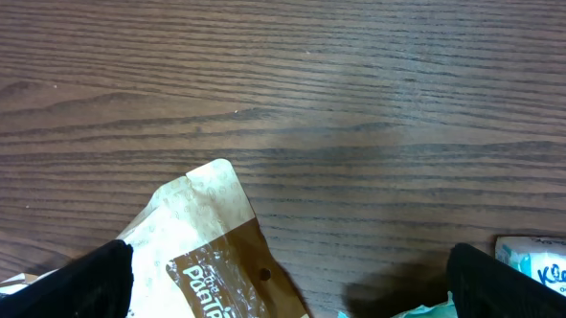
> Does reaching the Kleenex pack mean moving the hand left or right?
Right for the Kleenex pack.
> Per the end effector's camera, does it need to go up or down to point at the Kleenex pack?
Looks like down.
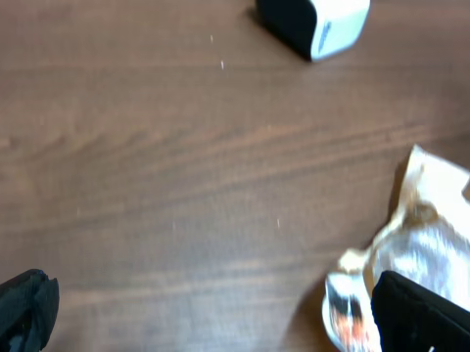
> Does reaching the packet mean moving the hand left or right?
Right for the packet.
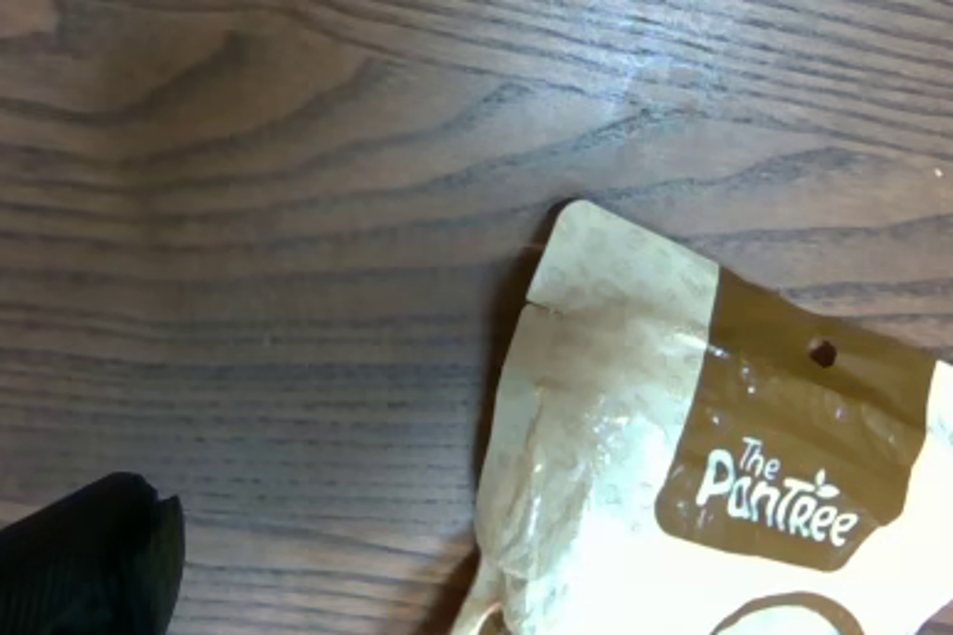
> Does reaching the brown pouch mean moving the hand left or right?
Right for the brown pouch.
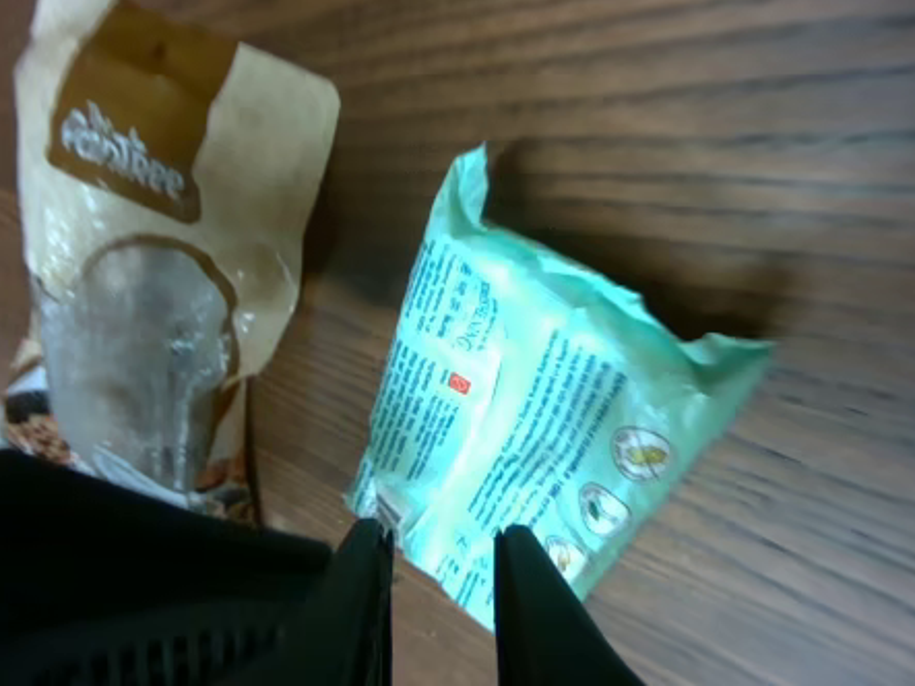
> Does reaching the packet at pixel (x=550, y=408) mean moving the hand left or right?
Right for the packet at pixel (x=550, y=408).
